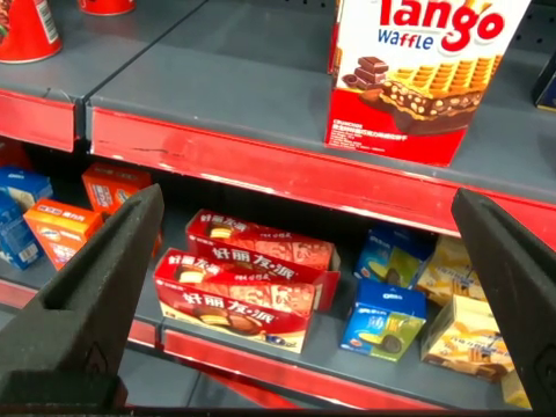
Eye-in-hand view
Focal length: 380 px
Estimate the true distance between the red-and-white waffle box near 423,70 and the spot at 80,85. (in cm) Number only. 28.2
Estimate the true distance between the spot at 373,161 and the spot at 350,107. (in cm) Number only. 4.8
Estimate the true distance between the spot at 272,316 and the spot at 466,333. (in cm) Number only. 29.9
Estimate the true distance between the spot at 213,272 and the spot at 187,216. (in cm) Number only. 23.6
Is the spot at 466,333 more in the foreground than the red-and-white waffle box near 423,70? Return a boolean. False
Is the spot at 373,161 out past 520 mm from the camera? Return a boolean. False
